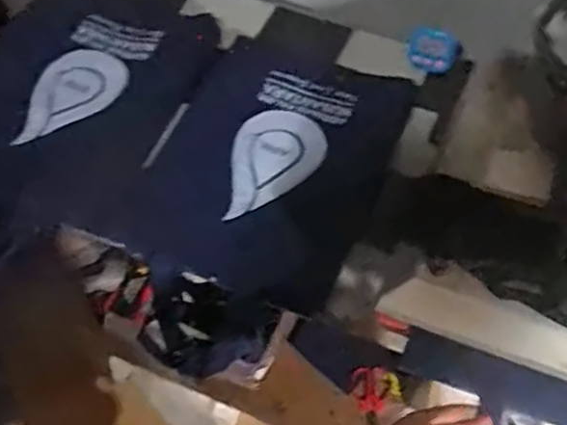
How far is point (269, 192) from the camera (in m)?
0.947
